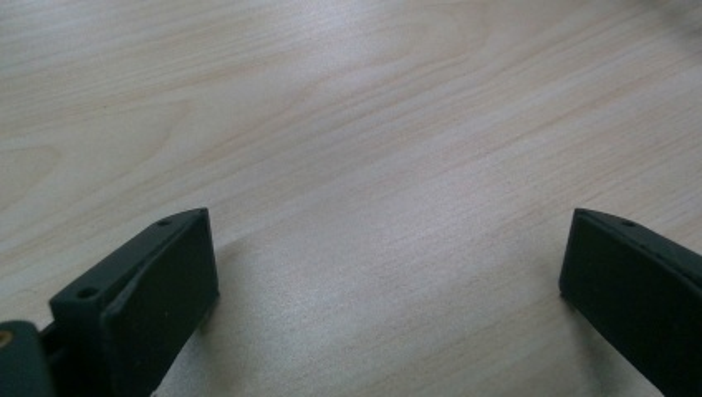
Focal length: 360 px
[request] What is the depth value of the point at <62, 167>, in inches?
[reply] 4.9 in from the camera.
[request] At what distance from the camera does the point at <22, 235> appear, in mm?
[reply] The point at <22, 235> sits about 113 mm away.
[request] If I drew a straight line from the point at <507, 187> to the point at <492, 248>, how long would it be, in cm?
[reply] roughly 2.3 cm
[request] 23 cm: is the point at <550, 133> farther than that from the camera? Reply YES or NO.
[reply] NO.
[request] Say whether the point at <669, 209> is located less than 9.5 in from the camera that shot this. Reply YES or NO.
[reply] YES.
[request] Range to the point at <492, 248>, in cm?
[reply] 11.3 cm.
